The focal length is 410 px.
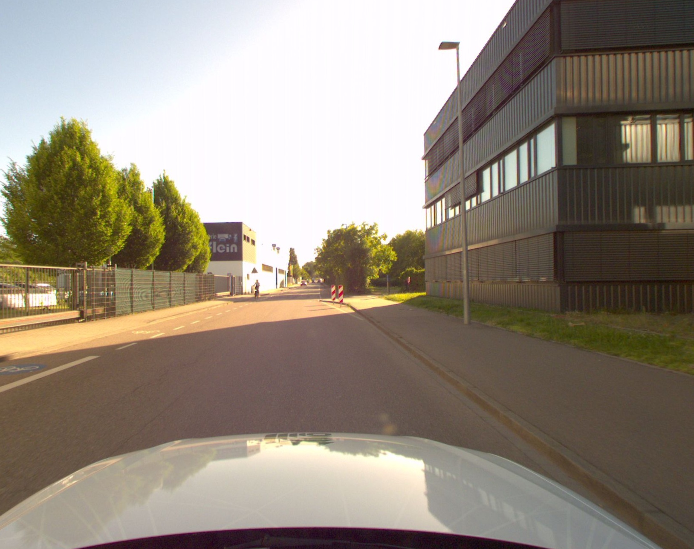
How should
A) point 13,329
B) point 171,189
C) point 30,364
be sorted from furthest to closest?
point 171,189
point 13,329
point 30,364

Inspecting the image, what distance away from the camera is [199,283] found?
28.6 metres

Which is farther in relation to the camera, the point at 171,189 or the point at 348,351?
the point at 171,189

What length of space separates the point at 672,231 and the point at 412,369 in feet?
36.4

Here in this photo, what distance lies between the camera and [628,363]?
7.28m

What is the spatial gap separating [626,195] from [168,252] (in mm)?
21714

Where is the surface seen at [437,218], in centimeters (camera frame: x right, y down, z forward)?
(552, -350, 2745)

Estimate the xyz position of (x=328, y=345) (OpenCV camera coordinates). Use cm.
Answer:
(-51, 168, 993)

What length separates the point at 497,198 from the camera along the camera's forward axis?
719 inches

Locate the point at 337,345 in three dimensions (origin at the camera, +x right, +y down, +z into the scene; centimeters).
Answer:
(-30, 170, 1008)

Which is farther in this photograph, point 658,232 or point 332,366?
point 658,232

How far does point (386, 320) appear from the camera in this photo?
606 inches

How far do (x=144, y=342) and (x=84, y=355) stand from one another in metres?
2.02

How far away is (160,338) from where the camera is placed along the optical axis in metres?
11.2

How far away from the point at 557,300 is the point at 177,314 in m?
15.3

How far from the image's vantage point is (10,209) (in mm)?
14130

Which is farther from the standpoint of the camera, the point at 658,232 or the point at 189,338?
the point at 658,232

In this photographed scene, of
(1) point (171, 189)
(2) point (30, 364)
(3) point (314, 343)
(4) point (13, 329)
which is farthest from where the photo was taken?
(1) point (171, 189)

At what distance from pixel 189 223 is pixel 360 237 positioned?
26.7 m

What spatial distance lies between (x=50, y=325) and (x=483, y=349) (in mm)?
14526

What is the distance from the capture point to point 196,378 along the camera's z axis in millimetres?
6412

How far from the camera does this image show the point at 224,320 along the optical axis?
16229 millimetres

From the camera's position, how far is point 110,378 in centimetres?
633
